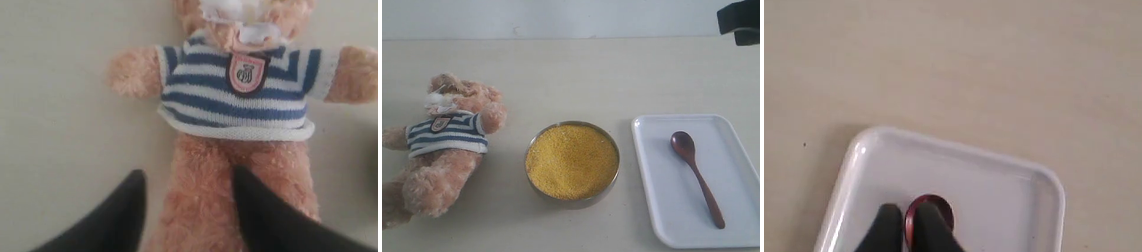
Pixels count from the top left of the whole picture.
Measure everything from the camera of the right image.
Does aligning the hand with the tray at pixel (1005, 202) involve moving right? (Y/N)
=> Y
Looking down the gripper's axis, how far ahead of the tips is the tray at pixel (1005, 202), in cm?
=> 24.5
